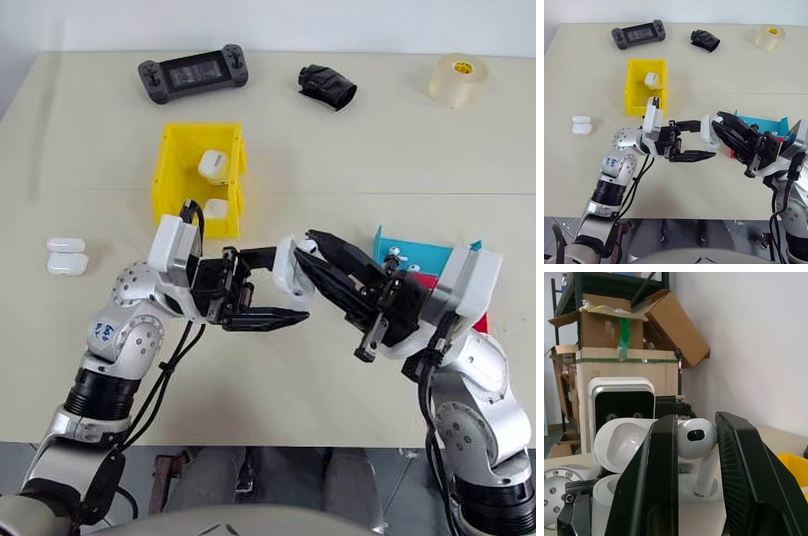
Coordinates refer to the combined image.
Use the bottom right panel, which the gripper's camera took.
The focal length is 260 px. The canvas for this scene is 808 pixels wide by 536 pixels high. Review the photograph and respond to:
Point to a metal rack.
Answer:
(606,292)

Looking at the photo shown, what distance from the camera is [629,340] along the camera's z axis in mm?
1149

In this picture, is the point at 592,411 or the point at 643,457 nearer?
the point at 643,457

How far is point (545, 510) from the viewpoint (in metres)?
0.22

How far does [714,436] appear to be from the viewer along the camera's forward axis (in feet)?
0.31

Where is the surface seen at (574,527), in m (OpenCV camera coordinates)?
(-0.053, 0.064, 0.134)

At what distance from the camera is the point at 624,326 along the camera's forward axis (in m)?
1.14

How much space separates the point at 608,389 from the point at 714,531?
4.55 inches

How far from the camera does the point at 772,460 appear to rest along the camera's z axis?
6.7 cm

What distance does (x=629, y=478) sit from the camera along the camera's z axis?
0.07 metres

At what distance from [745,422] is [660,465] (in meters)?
0.03

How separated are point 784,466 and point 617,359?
1.14m

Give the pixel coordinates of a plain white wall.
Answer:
[791,337]

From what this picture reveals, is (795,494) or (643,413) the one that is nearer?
(795,494)

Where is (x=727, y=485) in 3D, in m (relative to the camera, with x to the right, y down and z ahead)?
(0.015, 0.024, 0.075)

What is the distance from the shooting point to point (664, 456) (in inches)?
2.63

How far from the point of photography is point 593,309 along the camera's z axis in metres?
1.07

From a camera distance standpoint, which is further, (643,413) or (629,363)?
(629,363)

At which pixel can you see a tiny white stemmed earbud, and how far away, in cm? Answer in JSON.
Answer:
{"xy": [697, 450], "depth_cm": 9.2}

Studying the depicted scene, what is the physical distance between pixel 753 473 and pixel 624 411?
14.1cm
